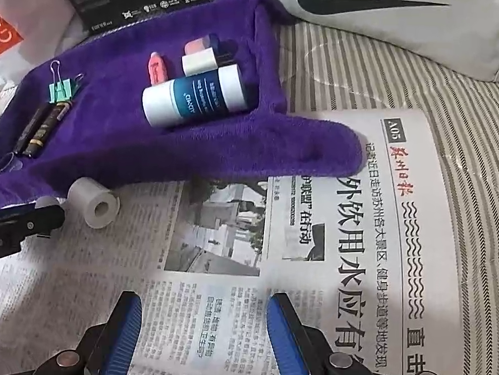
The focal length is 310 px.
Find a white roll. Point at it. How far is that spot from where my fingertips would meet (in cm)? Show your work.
Where the fingertips would meet: pixel (207, 306), depth ≈ 12.9 cm
White roll: pixel (98, 206), depth ≈ 22.1 cm
Forward = object depth - fingertip depth = 22.1 - 12.9 = 9.2 cm
Right of the fingertips ≈ -8.0 cm
Down from the fingertips ≈ -4.7 cm
Distance = √(forward² + right² + down²) = √(9.2² + (-8.0)² + (-4.7)²) = 13.1 cm
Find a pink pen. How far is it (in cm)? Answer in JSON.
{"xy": [157, 74], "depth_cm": 27.1}
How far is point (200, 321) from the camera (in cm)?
16.8
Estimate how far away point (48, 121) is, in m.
0.305
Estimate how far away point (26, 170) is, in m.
0.238
